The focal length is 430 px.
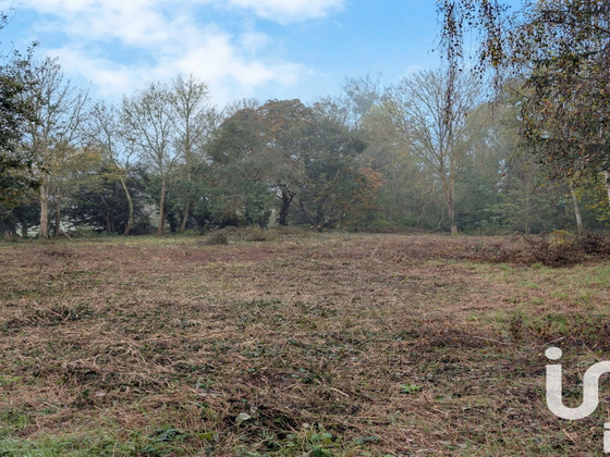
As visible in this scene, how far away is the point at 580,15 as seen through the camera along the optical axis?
16.8ft

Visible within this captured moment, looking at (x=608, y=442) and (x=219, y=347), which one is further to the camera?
(x=219, y=347)

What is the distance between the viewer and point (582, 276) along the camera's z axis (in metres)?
9.09

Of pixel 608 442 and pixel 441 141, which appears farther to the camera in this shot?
pixel 441 141

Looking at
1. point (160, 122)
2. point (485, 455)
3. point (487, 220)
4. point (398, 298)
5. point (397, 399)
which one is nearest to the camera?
point (485, 455)

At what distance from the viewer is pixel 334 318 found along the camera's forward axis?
5.83 m

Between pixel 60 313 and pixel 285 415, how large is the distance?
424cm

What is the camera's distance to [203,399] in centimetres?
306

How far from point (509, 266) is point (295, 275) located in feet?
17.9

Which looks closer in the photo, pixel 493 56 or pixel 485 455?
pixel 485 455

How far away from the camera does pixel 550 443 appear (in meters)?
2.66

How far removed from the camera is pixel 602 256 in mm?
11659

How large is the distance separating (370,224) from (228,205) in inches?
405

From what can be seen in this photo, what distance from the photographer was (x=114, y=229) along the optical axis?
2557cm

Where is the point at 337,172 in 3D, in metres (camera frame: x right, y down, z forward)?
(1.89, -3.37, 26.15)

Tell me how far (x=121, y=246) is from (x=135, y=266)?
21.6 feet

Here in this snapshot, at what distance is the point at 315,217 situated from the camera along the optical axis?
2783 centimetres

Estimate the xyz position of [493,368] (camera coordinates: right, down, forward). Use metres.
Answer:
(1.68, 1.25, 3.96)

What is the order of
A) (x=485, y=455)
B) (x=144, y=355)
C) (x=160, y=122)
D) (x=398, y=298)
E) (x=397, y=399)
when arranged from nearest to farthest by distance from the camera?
(x=485, y=455) → (x=397, y=399) → (x=144, y=355) → (x=398, y=298) → (x=160, y=122)

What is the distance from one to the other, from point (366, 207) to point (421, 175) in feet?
14.9

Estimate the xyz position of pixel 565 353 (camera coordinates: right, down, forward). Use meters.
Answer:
(2.50, 1.20, 4.31)

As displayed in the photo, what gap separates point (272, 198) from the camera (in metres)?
24.9

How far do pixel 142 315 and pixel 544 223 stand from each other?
83.5 ft
